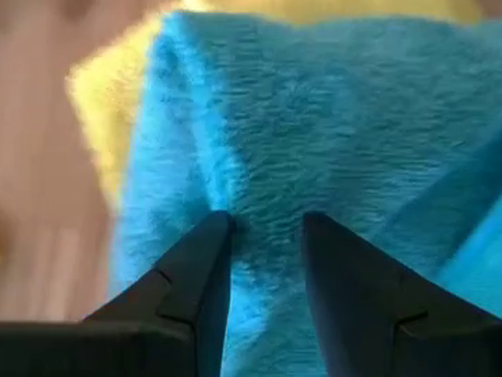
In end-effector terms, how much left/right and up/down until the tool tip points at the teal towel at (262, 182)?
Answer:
3 mm left; 13 mm up
